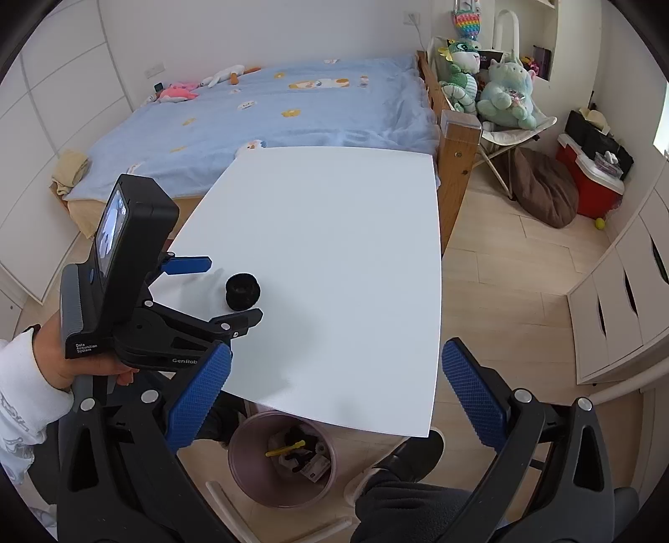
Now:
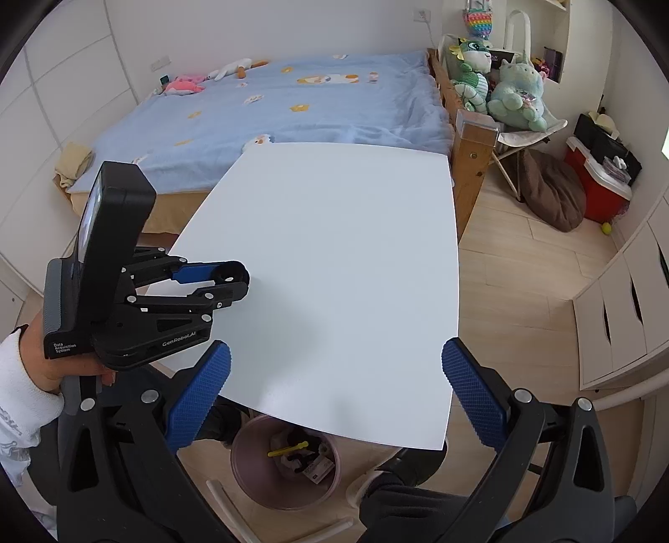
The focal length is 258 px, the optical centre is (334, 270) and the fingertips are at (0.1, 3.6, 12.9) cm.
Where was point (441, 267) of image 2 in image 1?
[424, 264]
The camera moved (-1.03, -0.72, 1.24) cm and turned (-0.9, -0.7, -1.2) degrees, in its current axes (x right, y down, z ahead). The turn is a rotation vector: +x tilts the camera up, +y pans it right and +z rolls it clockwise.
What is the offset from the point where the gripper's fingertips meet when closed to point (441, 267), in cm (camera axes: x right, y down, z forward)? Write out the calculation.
Match in image 1: (424, 264)
Lens distortion: too large to triangulate
Depth by eye ≈ 24.0 cm
Right of the camera ≈ 10.6 cm
Down from the camera ≈ -0.4 cm
Offset = (right, down, depth) - fingertips = (10.6, -0.4, 24.0) - (0.1, 3.6, 12.9) = (10.5, -4.0, 11.1) cm
Would the fingertips close on that exact spot? no
